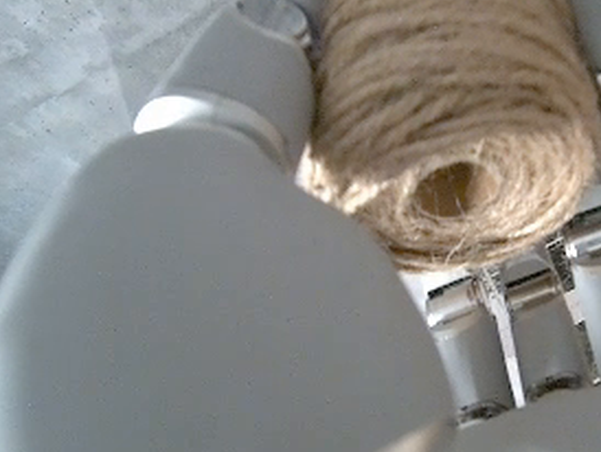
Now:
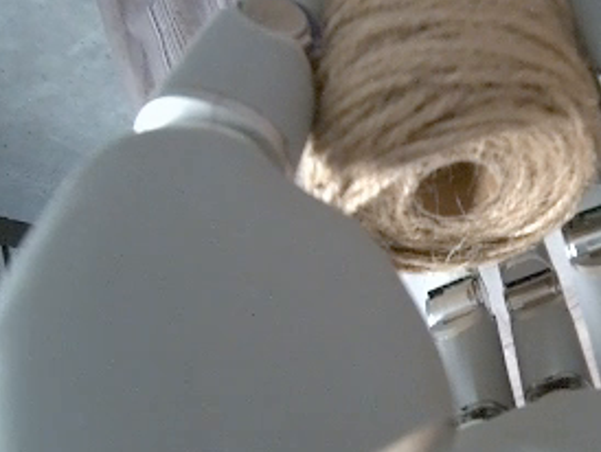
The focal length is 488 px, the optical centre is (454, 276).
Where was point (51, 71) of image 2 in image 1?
hidden
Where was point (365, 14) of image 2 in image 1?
moved
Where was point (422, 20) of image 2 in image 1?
moved
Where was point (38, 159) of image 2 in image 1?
hidden
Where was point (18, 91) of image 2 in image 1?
hidden
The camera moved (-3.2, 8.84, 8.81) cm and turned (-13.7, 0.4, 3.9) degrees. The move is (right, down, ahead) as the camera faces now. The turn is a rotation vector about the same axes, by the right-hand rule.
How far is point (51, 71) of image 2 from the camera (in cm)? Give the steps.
In image 1: hidden, so can't triangulate
Depth by eye ≈ 100.7 cm
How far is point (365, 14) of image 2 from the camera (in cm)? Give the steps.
In image 1: it moved, so can't triangulate
Depth by eye ≈ 9.2 cm
